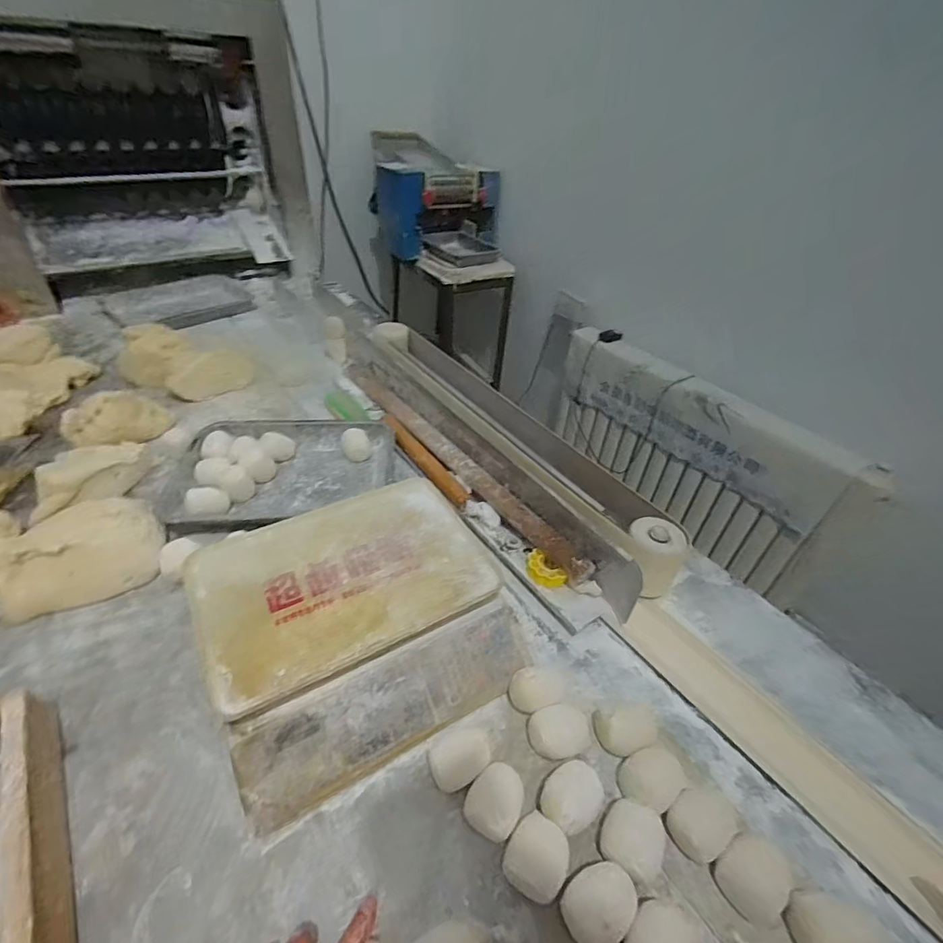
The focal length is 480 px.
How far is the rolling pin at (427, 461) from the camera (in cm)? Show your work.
Endpoints: (384, 417), (466, 503)
True span ≈ 22.0 cm
Span in the image = √((466 − 384)² + (503 − 417)²) = 119 px
Distance from the camera = focal length × true span ÷ span in the image = 480 × 22.0 ÷ 119 = 88.7 cm
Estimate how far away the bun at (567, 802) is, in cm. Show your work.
Endpoints: (595, 771), (548, 819)
True span ≈ 6.8 cm
Span in the image = √((595 − 548)² + (819 − 771)²) = 67 px
Distance from the camera = focal length × true span ÷ span in the image = 480 × 6.8 ÷ 67 = 48.7 cm
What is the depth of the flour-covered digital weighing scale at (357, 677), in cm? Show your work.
Endpoints: (211, 705), (509, 605)
True span ≈ 39.1 cm
Span in the image = √((509 − 211)² + (705 − 605)²) = 314 px
Distance from the camera = focal length × true span ÷ span in the image = 480 × 39.1 ÷ 314 = 59.8 cm
